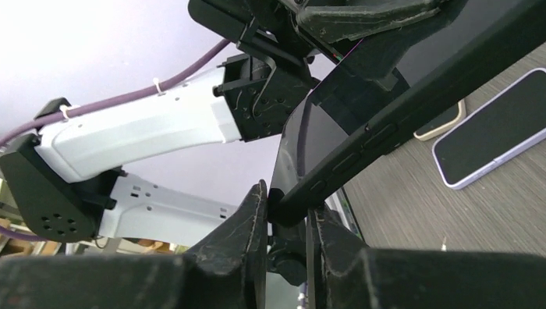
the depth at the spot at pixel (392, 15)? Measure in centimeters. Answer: The z-distance from the camera to the spot at pixel (392, 15) is 12.1 cm.
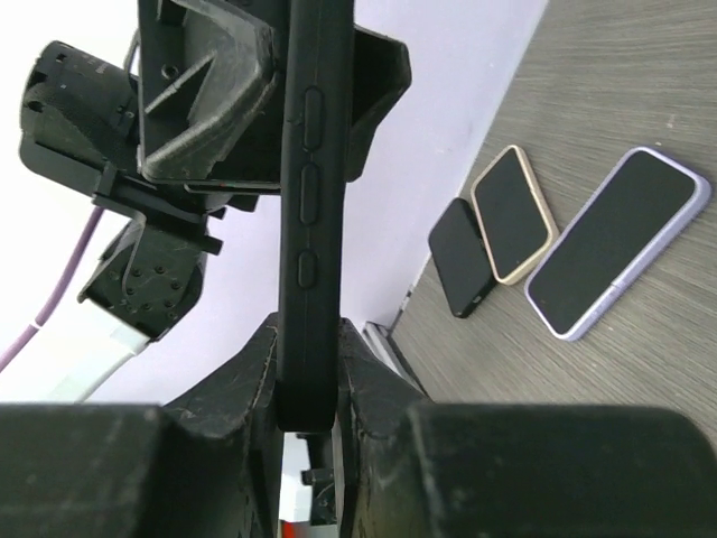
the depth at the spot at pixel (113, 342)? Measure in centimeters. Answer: The z-distance from the camera to the spot at pixel (113, 342) is 29.4 cm.
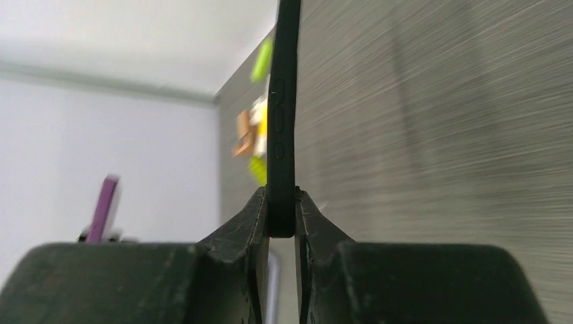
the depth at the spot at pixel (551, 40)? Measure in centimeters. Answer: The z-distance from the camera to the spot at pixel (551, 40) is 18.8 cm.
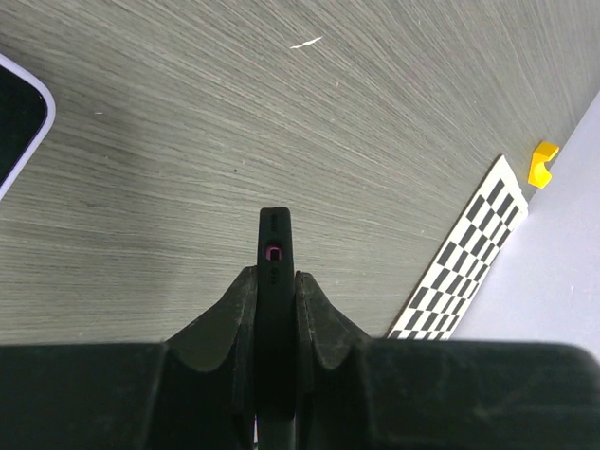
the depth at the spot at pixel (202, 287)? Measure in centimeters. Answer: The z-distance from the camera to the spot at pixel (202, 287) is 28.0 cm.
